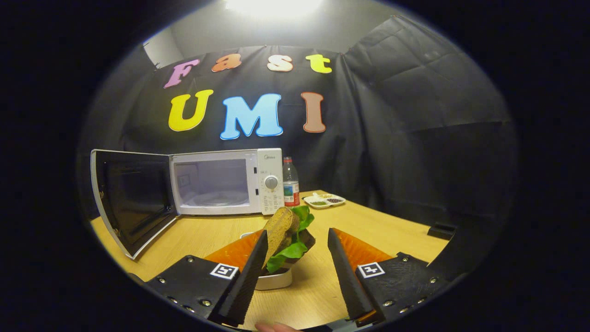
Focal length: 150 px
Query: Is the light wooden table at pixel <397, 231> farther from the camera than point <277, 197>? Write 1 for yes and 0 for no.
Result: 0
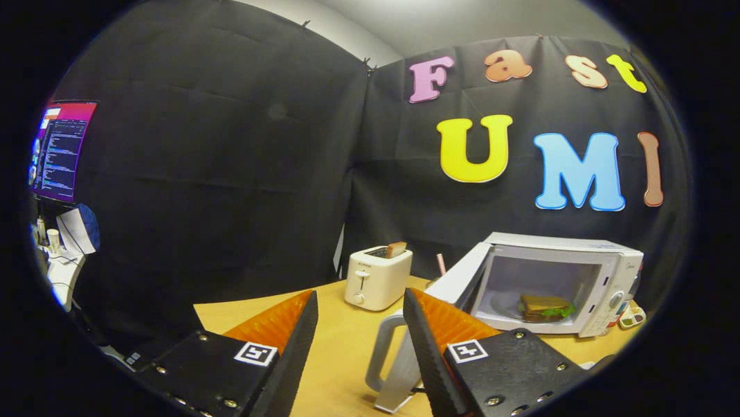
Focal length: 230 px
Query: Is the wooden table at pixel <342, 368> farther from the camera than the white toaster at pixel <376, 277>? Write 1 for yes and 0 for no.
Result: 0
